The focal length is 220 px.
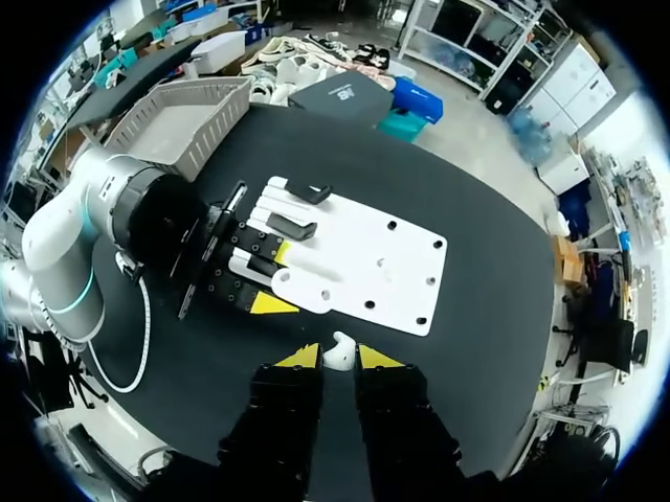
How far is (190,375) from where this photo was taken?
24.0 cm

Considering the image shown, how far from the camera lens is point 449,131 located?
1506 mm

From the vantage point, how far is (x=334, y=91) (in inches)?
22.15

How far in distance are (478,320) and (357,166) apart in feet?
1.097

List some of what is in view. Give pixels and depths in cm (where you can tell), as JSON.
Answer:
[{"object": "white earbud case", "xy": [305, 282], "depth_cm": 16.4}, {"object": "grey basket", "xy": [172, 120]}, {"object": "small white earbud", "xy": [339, 346]}]

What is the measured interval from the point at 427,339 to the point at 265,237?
26.3cm

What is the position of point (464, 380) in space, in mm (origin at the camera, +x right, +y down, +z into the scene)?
(206, 195, 286)

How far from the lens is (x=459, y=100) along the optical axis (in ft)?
5.601

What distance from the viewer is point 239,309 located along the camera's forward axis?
0.275 meters

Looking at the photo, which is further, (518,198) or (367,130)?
(518,198)

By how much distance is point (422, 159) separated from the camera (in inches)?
14.76

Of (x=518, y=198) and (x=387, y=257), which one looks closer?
(x=387, y=257)

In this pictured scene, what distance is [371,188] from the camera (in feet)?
1.120

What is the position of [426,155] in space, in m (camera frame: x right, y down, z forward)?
(0.174, -0.215, 0.380)

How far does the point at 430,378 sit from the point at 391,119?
1205mm

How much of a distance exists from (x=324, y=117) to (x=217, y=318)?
0.410 m

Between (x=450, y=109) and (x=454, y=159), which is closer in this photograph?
(x=454, y=159)

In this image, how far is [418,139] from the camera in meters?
1.399
